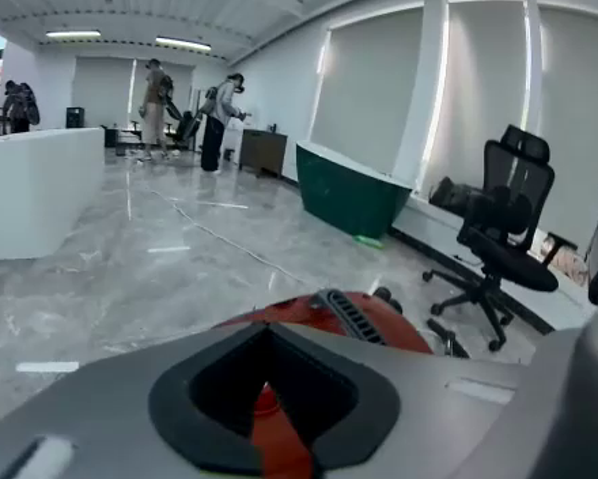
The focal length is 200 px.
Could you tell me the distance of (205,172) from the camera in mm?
2790

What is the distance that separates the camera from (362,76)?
7.071 feet

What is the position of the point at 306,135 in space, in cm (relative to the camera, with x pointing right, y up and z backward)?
(15.3, 161.3, -296.9)

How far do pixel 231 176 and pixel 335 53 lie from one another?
242.2 cm

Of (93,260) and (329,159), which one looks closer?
(93,260)

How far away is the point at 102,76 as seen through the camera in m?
2.761

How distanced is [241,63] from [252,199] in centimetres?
460.2

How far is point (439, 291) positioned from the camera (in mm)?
1252

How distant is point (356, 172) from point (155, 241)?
4.791ft

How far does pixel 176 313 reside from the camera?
622 millimetres

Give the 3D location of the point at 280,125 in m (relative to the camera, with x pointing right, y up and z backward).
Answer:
(-0.280, 2.033, -3.332)

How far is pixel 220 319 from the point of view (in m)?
0.667

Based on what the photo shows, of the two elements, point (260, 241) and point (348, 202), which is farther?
point (348, 202)

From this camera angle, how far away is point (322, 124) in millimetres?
2788

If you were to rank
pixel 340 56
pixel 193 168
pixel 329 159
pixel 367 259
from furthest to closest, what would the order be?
pixel 193 168, pixel 340 56, pixel 329 159, pixel 367 259

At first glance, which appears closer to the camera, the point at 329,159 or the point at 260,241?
the point at 260,241

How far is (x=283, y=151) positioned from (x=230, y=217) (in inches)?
87.48

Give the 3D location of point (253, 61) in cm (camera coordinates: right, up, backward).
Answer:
(-88.9, 404.2, -360.4)

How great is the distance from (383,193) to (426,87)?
1.221 m

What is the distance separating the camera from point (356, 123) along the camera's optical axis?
238.4 cm

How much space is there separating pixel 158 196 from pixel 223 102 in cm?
169.1

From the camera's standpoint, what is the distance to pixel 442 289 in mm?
1290

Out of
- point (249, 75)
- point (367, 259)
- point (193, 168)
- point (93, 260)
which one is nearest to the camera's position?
point (93, 260)
